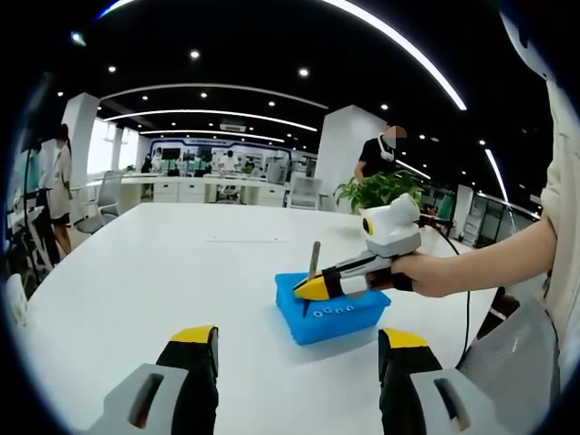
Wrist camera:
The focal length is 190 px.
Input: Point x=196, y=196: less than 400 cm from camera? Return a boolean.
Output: True
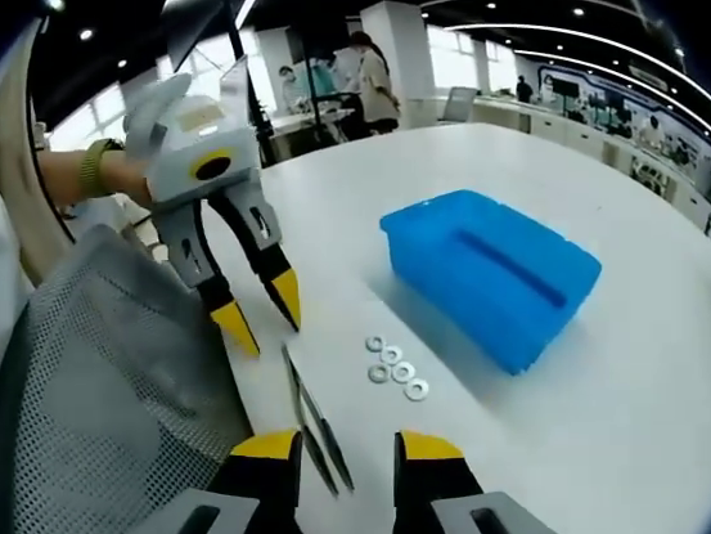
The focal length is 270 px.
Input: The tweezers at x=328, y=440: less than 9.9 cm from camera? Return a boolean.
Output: False
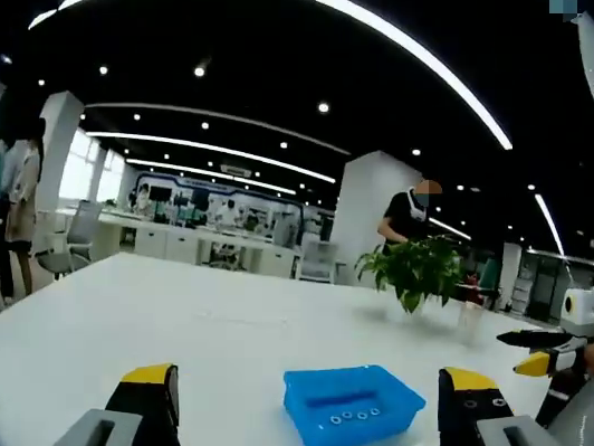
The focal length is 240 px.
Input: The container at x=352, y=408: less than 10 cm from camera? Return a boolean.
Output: False
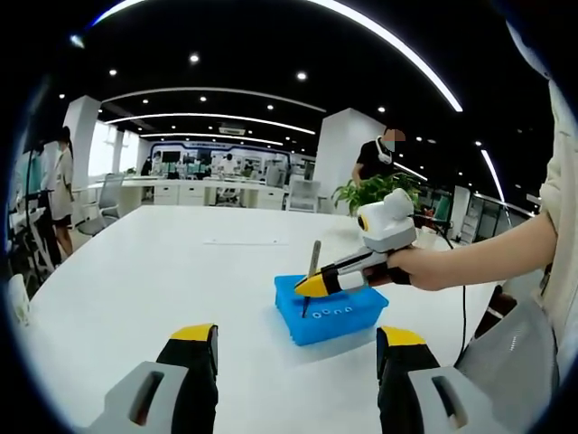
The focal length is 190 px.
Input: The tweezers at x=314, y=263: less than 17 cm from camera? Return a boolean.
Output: False
